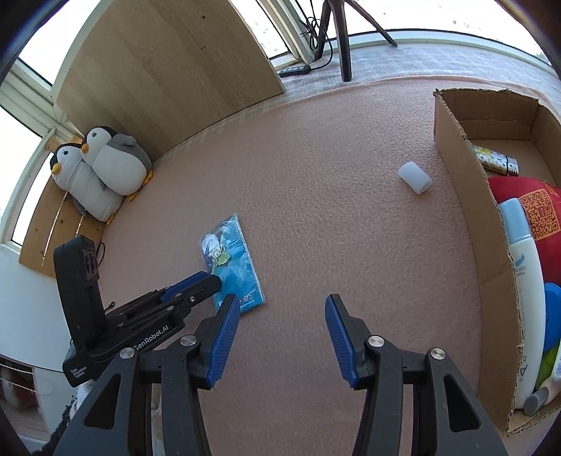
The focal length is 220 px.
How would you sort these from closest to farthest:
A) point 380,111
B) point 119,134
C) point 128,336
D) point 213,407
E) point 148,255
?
1. point 128,336
2. point 213,407
3. point 380,111
4. point 148,255
5. point 119,134

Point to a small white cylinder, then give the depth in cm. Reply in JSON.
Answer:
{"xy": [414, 177], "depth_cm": 15.9}

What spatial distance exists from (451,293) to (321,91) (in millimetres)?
323

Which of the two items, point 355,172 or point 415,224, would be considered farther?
point 355,172

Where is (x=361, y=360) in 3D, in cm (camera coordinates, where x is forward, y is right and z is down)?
(6.9, 3.0, 4.4)

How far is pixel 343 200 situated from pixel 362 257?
5.9 centimetres

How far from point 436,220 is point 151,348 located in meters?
0.24

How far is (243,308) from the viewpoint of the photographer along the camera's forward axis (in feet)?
0.65

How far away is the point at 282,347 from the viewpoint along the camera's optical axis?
0.17 m

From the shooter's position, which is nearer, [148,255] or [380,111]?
[380,111]

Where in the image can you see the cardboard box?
(491, 246)

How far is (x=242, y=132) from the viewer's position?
1.049ft

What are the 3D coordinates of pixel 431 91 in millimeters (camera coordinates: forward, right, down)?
(185, 205, -208)

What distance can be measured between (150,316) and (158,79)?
435 millimetres

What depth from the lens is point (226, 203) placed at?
267 millimetres

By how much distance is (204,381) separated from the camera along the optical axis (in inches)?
2.42

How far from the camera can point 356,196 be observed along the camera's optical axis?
19.0cm

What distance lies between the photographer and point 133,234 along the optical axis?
1.258 ft

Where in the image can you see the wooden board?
(168, 70)

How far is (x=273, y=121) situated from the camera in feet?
0.96
